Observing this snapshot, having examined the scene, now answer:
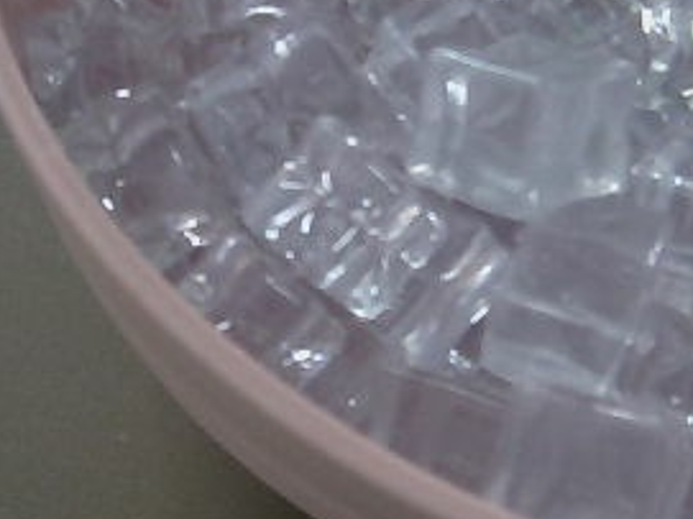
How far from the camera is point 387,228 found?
0.176 m

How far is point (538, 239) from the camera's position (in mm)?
180

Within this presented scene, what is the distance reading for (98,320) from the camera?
22.3 cm

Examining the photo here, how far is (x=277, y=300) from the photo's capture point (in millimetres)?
169

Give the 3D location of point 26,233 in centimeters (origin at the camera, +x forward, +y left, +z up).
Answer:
(23.0, 6.3, 0.5)

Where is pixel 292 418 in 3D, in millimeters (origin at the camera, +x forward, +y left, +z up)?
(119, 5, -16)

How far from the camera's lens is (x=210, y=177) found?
176 mm

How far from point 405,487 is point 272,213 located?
6.6 cm

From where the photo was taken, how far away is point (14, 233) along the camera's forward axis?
22.9 centimetres

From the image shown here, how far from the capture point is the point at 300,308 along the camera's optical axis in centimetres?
16.9

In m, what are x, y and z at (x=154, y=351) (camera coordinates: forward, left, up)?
(0.141, 0.023, -0.011)

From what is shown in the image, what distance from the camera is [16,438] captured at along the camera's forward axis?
0.209 metres

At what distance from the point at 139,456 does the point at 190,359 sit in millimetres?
92

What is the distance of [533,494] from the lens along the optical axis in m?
0.158
